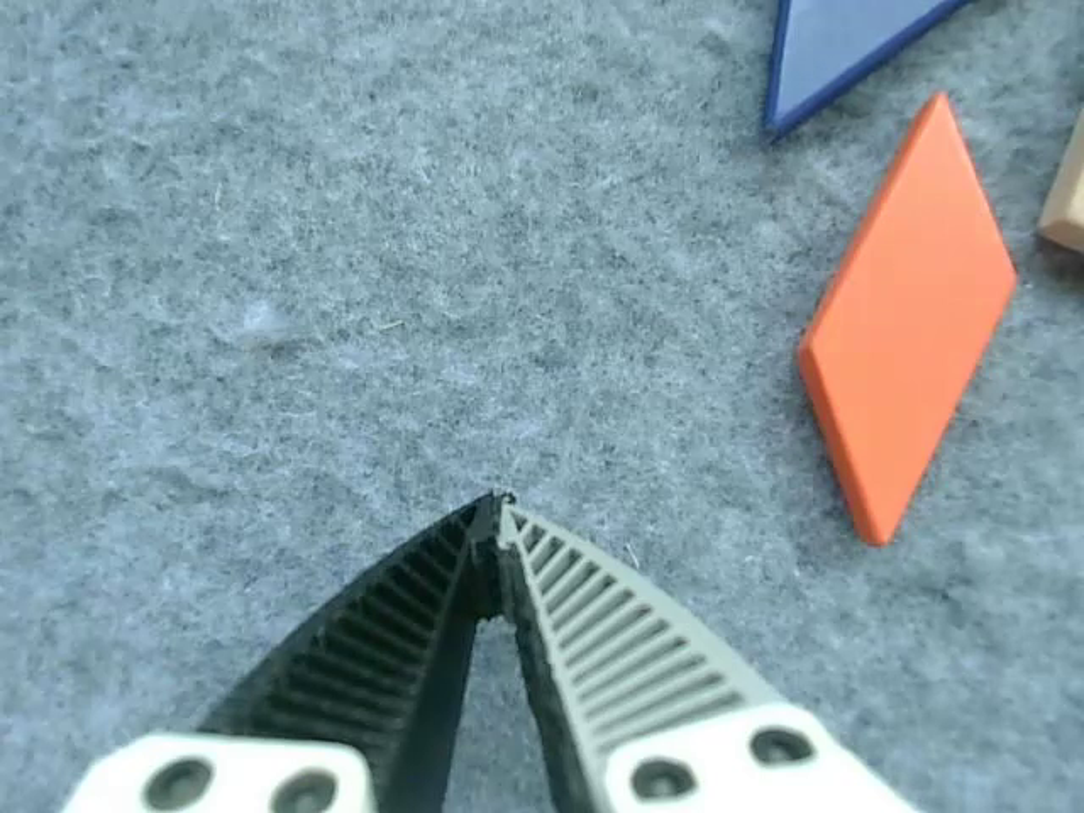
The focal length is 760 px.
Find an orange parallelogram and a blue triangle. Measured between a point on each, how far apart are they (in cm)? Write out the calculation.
Orange parallelogram: pixel (901, 329), depth: about 12.2 cm
Blue triangle: pixel (834, 43), depth: about 12.7 cm
Offset in the image plane: about 4.8 cm
Depth offset = 12.7 - 12.2 = 0.5 cm
Distance = sqrt(offset in the image plane^2 + depth offset^2) = sqrt(4.8^2 + 0.5^2) = 4.8 cm
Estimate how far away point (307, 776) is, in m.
0.070
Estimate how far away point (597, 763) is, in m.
0.074
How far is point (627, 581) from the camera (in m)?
0.100
